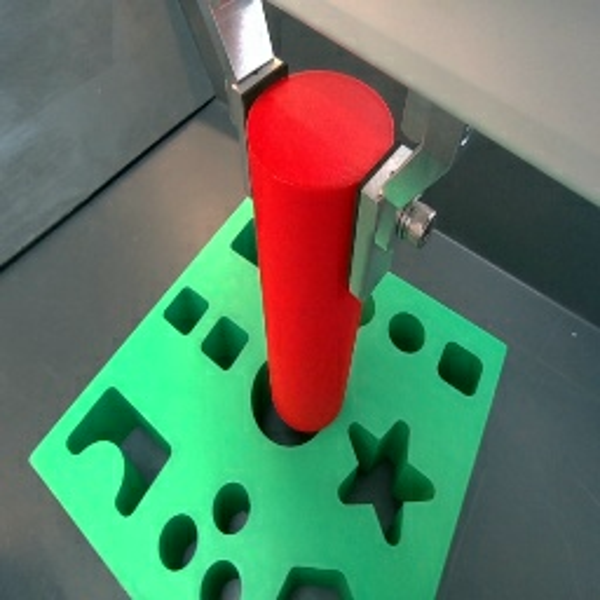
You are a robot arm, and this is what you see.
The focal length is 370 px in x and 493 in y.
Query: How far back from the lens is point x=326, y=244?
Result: 12.6 cm
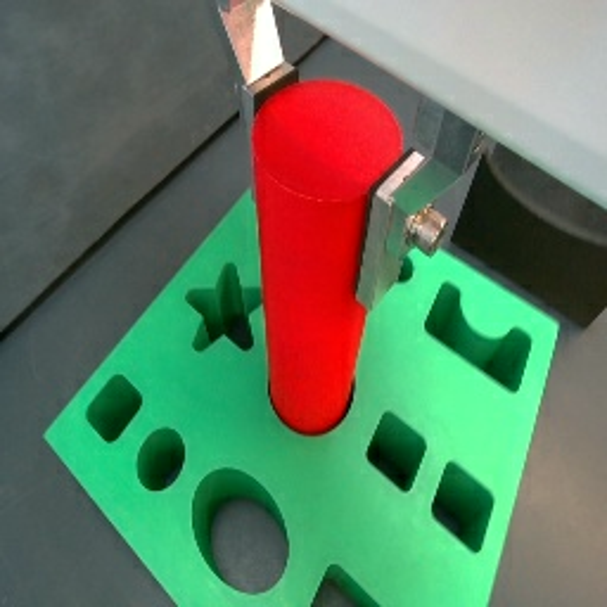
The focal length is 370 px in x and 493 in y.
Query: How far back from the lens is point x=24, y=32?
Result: 29.6 cm
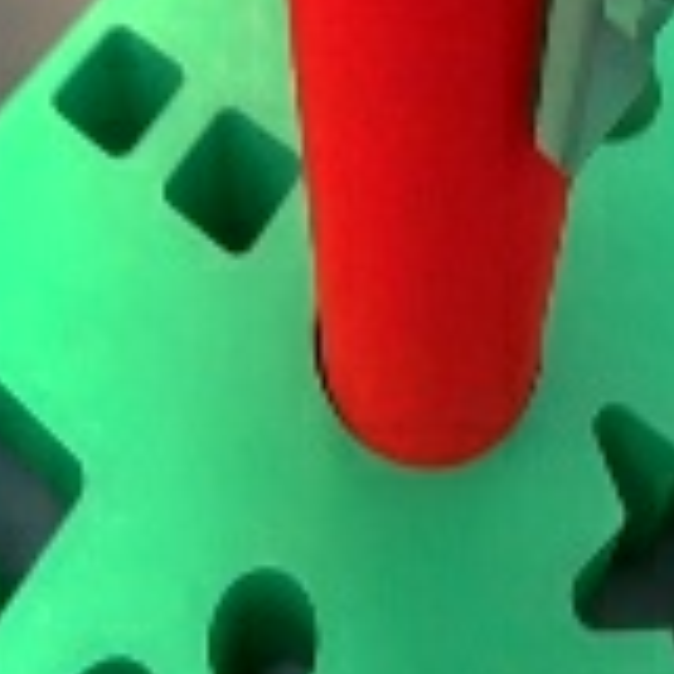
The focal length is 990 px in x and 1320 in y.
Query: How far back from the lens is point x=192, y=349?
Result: 22.6 cm
